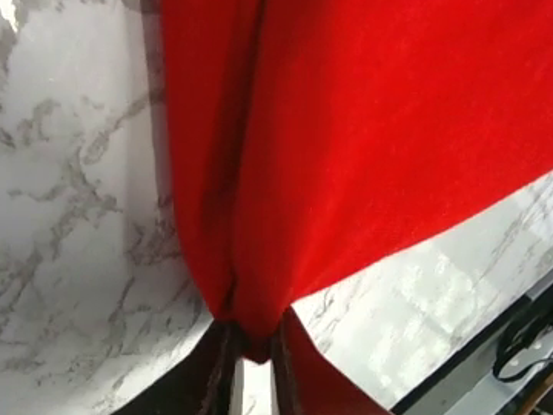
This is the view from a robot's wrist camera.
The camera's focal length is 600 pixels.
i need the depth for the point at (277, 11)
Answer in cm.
~9 cm

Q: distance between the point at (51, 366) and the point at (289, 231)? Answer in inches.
~2 in

